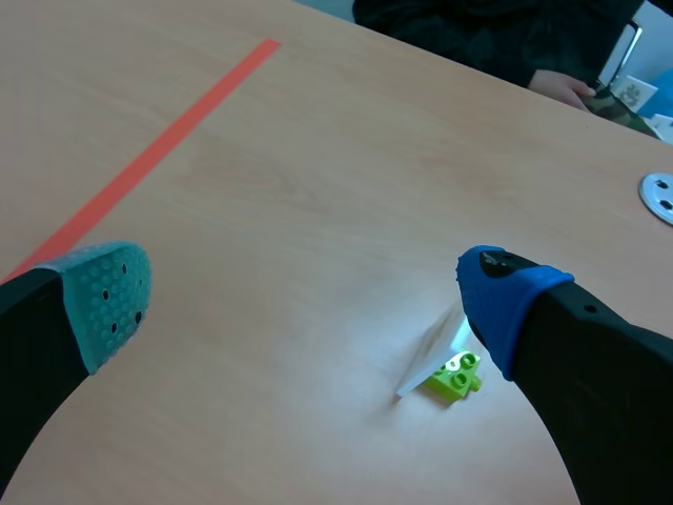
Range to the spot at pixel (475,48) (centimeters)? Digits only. 63.4
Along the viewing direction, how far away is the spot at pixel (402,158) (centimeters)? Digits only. 41.4
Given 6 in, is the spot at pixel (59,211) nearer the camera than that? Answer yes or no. no
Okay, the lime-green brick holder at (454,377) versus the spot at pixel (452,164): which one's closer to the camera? lime-green brick holder at (454,377)
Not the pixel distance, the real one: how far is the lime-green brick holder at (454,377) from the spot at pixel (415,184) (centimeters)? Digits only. 19.4
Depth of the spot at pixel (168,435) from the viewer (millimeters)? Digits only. 256
